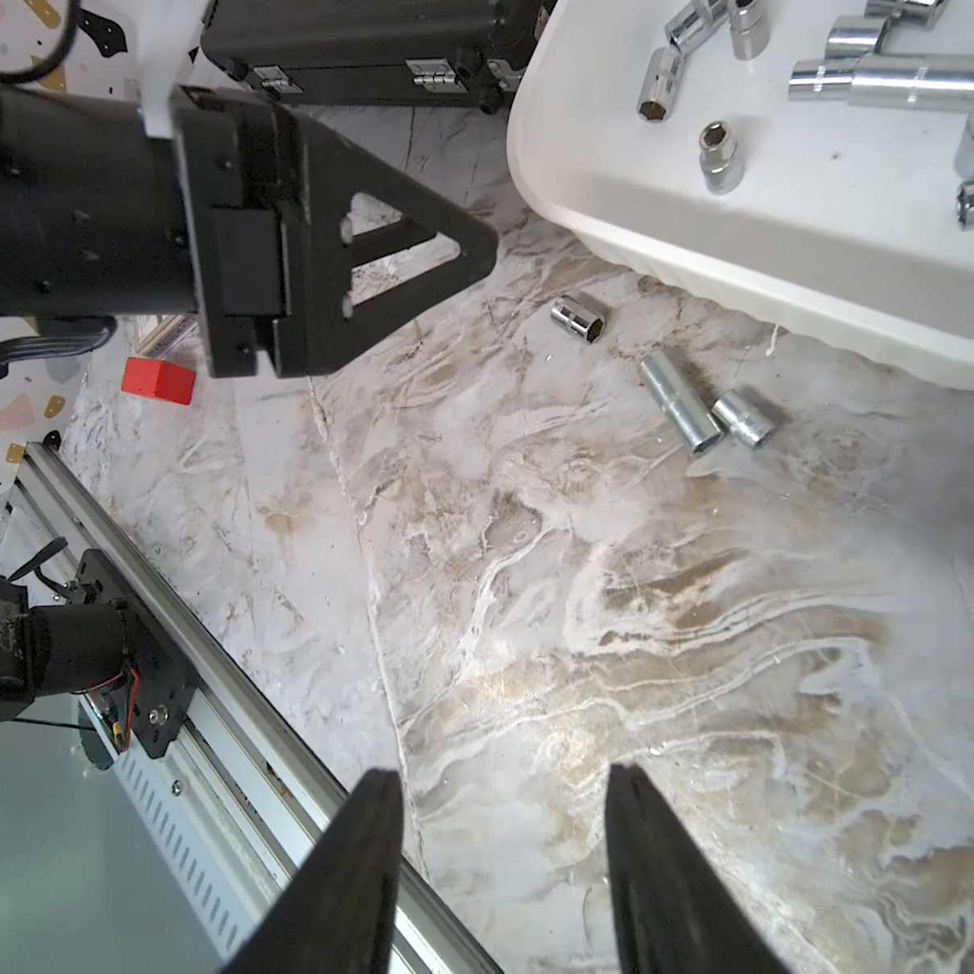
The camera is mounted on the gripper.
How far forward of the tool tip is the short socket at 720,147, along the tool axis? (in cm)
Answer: 20.9
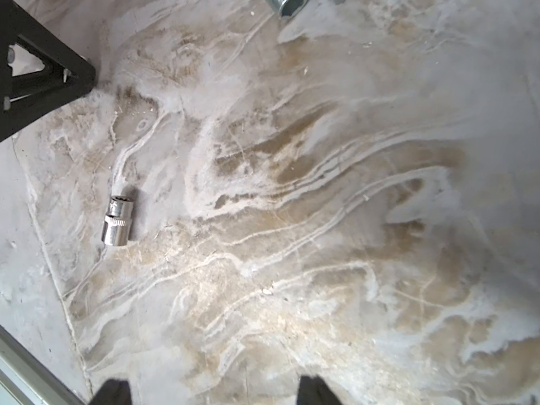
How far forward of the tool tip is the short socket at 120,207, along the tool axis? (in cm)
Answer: 12.7
